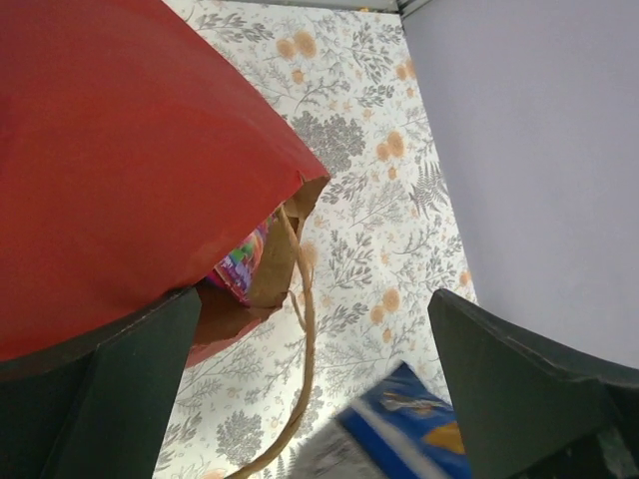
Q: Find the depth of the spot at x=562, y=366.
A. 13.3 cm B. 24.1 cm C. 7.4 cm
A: C.
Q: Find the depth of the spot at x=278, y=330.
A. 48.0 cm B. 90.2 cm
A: A.
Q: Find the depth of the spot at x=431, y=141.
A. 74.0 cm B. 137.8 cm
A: A.
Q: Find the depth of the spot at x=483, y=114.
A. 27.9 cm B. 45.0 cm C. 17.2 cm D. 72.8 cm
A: D.
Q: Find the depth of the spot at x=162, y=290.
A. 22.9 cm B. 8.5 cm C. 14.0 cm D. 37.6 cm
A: C.
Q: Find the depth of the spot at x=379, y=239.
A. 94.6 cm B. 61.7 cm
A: B.
